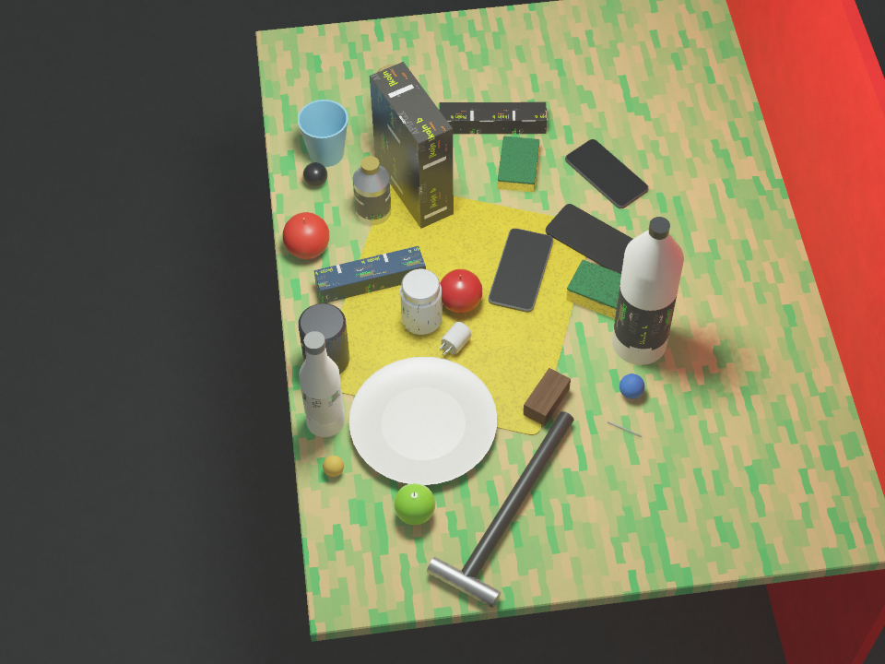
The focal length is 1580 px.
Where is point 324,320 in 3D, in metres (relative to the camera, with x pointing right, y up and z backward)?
(-0.181, 0.018, -2.435)

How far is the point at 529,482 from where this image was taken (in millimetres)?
2379

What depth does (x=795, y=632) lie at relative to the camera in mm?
2979

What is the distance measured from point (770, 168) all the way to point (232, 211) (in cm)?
141.9

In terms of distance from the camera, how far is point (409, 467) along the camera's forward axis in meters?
2.41

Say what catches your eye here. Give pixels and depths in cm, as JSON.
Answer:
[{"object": "ball", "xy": [333, 466], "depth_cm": 238.9}, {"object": "phone", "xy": [607, 173], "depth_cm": 272.3}]

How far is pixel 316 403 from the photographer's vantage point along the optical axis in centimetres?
236.6

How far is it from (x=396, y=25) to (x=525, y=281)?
0.63m

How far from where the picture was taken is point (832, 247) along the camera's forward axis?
8.183 feet

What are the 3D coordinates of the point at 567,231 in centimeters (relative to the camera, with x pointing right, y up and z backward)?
(21.0, 16.9, -265.3)

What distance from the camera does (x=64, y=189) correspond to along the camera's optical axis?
12.220ft

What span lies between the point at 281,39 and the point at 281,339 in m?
0.80

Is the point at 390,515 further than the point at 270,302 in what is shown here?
No

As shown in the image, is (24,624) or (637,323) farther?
(24,624)

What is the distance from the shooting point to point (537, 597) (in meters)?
2.30

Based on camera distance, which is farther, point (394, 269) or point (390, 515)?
point (394, 269)

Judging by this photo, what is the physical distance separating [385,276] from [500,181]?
28.2cm

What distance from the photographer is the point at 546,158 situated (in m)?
2.75
